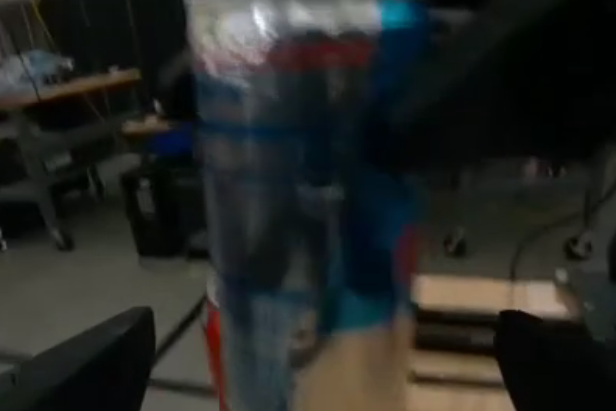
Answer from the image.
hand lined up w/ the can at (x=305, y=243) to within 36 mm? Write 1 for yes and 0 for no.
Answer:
1
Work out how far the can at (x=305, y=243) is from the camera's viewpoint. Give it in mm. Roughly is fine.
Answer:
103
